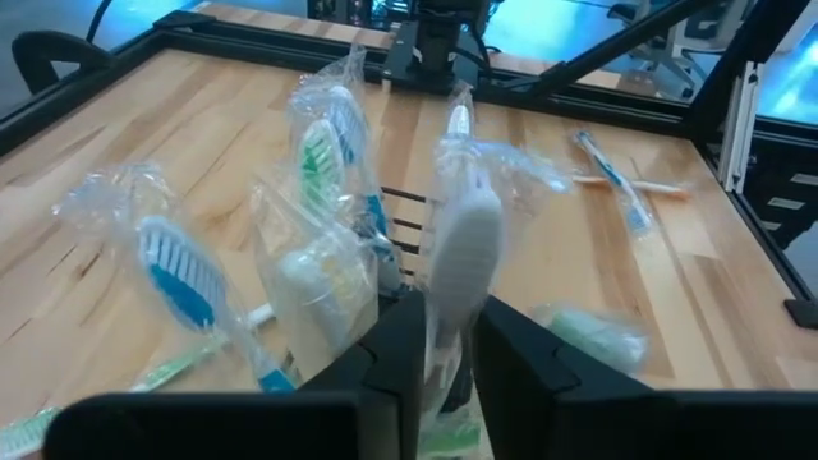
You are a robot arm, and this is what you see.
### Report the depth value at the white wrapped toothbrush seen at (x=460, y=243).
0.083 metres

